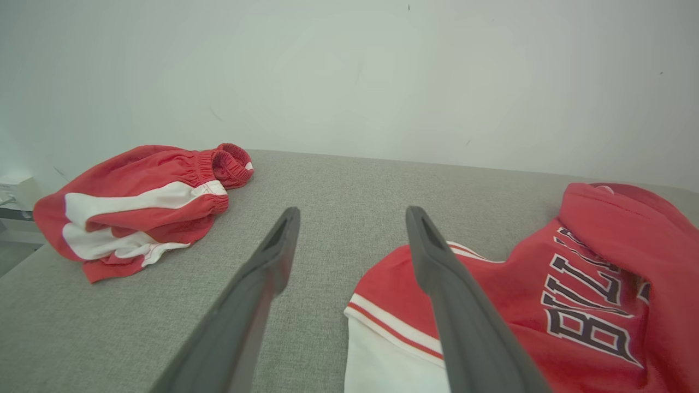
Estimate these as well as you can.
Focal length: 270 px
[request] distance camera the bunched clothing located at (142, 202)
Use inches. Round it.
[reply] 9 inches
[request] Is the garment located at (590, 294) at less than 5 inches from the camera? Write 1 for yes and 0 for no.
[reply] 0
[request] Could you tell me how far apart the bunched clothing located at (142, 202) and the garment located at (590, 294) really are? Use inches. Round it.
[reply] 15 inches
